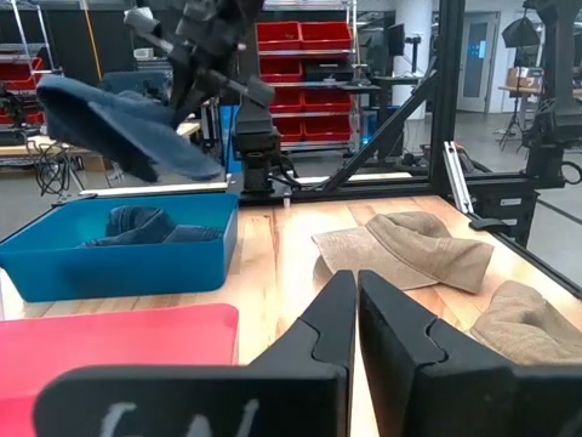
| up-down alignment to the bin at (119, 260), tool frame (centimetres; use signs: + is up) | -13.9 |
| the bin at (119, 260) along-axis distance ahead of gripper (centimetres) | 31.0 |
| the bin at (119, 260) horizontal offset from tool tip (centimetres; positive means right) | -24.4 |
